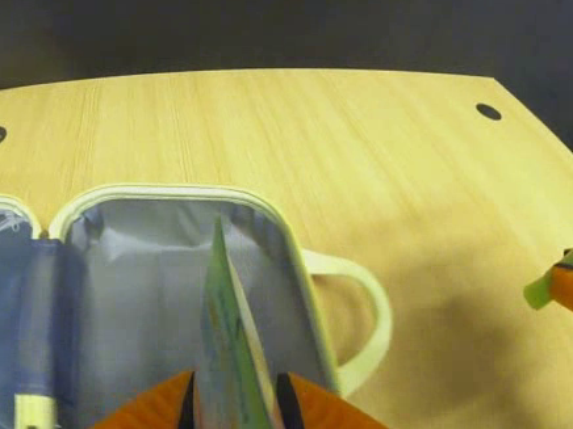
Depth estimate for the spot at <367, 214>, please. I'd say 511 mm.
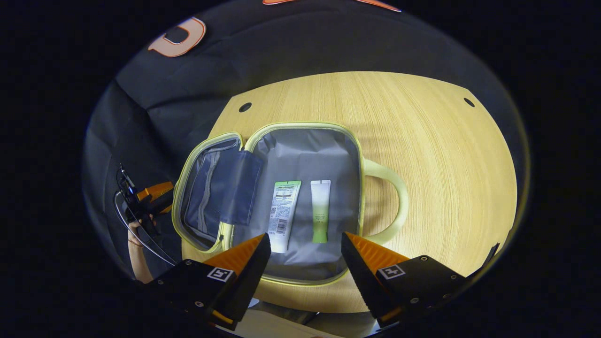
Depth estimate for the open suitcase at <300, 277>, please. I'd say 195 mm.
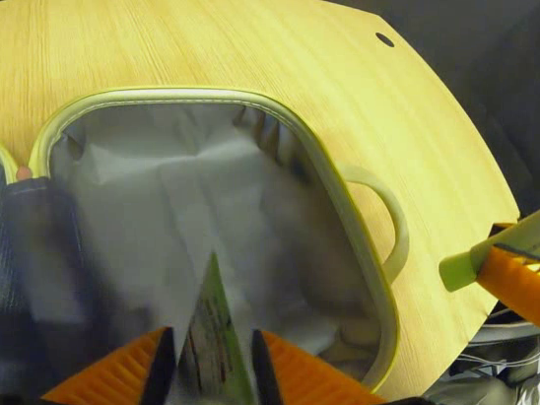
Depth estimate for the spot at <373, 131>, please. I'd say 439 mm.
